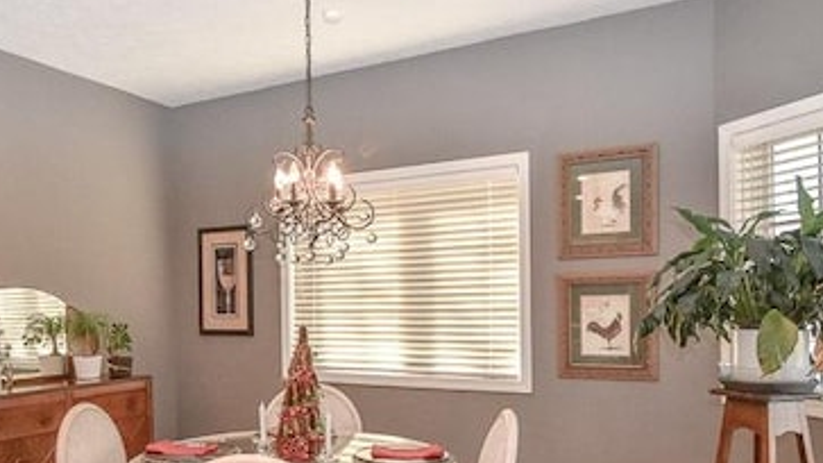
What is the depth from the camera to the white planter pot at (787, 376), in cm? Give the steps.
Opposite edges: (717, 368), (815, 372)
Real size across the view: about 34.2 cm
Size in the image = sqrt((815 - 717)^2 + (372 - 368)^2) = 98 px
Focal length: about 710 px
Distance from the camera = focal length * real size / size in the image = 710 * 34.2 / 98 = 247.8 cm
